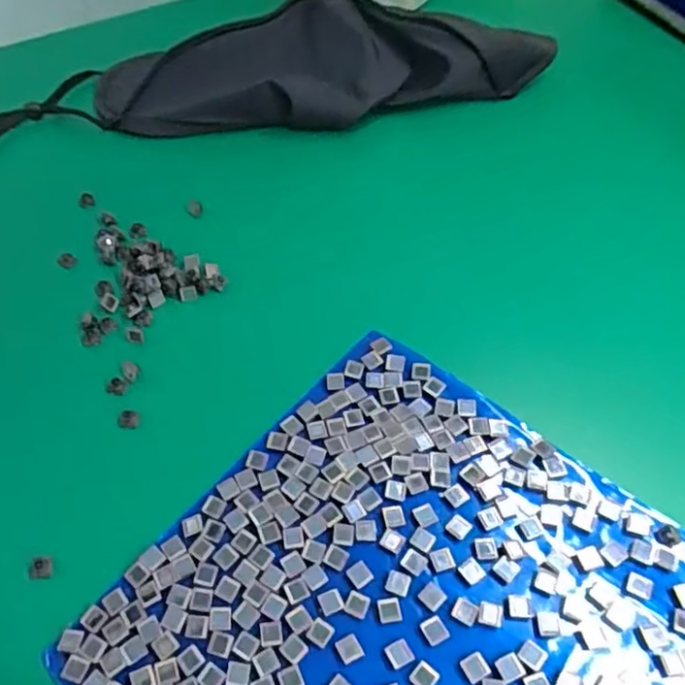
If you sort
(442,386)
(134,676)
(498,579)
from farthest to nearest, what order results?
1. (442,386)
2. (498,579)
3. (134,676)

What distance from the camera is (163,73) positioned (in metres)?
0.299

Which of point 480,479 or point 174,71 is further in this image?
point 174,71

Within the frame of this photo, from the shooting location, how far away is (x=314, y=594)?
17.7 centimetres

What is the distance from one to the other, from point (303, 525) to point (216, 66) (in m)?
0.222

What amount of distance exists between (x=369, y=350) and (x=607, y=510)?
3.55 inches

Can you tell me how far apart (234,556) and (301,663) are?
0.035 meters

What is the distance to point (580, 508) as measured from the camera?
0.639 feet

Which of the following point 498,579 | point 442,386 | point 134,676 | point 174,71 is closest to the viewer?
point 134,676

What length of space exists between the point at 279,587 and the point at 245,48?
0.246 metres

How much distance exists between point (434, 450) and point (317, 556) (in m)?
0.051

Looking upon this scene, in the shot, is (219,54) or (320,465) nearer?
(320,465)

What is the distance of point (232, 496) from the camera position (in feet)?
0.631

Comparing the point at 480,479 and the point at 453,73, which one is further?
the point at 453,73

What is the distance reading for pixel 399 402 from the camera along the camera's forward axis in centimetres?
21.5

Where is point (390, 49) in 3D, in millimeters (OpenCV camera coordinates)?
(21, -135, 304)

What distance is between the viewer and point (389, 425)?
21.1 cm

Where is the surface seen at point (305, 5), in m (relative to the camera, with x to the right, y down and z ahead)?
(-0.019, -0.159, 0.308)

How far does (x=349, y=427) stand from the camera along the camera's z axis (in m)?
0.208

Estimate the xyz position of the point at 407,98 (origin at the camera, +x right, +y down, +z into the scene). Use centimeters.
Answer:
(2.9, -11.3, 30.5)

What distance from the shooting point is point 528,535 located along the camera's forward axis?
0.190 meters

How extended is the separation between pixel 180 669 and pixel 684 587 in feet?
0.464

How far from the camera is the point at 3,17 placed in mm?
459
